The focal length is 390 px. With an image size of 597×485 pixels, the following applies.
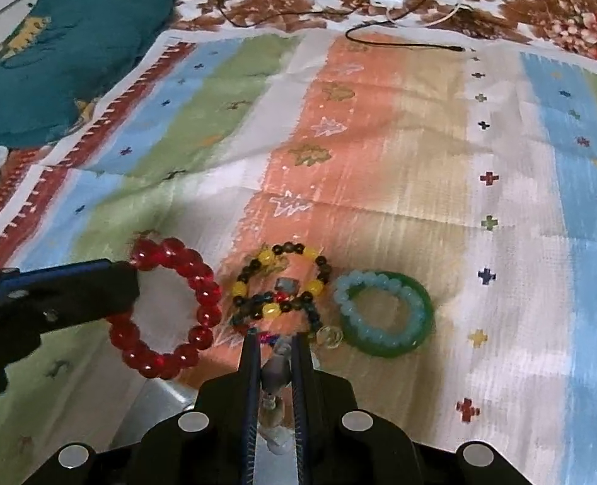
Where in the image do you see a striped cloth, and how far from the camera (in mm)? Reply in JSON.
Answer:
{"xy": [567, 235], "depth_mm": 299}

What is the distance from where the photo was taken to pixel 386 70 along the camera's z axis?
1.666ft

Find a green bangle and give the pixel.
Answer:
[382, 312]

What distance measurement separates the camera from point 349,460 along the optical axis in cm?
6.9

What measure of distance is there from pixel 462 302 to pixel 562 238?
0.412 ft

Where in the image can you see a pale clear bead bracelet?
[274,378]

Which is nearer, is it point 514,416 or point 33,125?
point 514,416

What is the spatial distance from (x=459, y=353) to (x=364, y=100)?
0.339 metres

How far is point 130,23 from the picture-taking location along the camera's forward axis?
27.59 inches

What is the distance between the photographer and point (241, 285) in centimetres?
31.9

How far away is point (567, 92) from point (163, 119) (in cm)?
60.1

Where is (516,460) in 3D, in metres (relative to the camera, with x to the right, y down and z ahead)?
(0.149, 0.144, 0.200)

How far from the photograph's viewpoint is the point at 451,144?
0.400 metres

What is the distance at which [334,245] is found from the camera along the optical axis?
0.341m

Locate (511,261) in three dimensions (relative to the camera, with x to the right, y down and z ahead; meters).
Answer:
(0.183, 0.015, 0.297)

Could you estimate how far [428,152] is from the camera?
394mm

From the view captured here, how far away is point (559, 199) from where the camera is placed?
0.323 meters

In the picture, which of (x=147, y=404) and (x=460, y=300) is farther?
(x=460, y=300)

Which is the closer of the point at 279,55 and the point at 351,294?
the point at 351,294

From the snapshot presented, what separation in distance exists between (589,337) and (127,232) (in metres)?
0.453

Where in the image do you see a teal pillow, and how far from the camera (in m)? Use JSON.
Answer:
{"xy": [61, 58], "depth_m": 0.591}

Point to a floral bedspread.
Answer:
(585,19)
